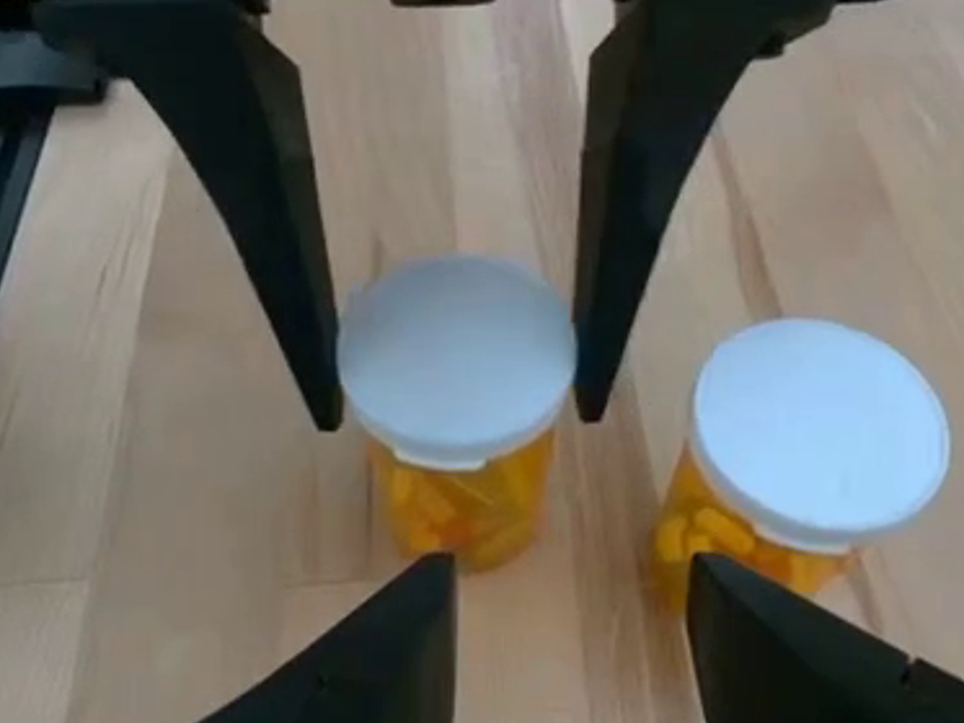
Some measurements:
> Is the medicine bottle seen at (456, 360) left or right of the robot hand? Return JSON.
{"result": "left"}
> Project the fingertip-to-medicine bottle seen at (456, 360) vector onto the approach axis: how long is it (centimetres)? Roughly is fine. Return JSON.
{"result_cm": 6}
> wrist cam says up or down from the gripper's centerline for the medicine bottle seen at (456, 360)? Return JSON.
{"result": "up"}
